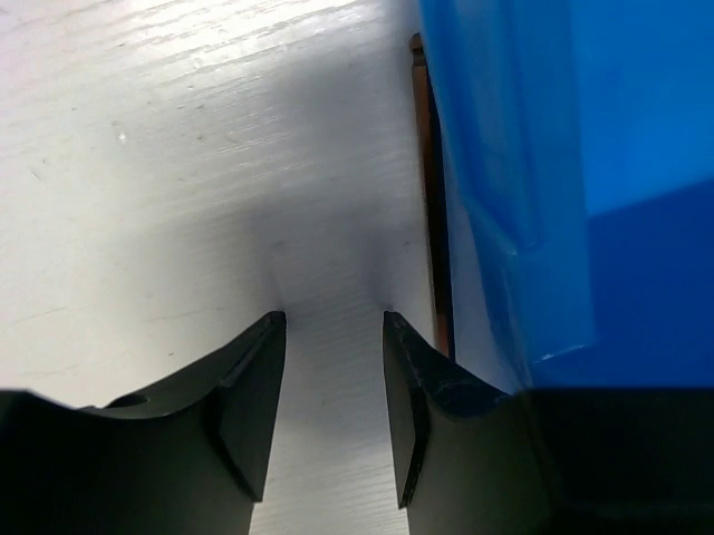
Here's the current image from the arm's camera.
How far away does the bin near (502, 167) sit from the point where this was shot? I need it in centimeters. 8.3 cm
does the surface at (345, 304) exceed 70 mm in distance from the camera yes
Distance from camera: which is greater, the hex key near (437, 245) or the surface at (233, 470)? the hex key near (437, 245)
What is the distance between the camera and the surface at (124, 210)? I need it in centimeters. 13.0 cm
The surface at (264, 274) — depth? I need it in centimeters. 14.2 cm
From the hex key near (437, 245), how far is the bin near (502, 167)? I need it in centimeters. 6.0 cm
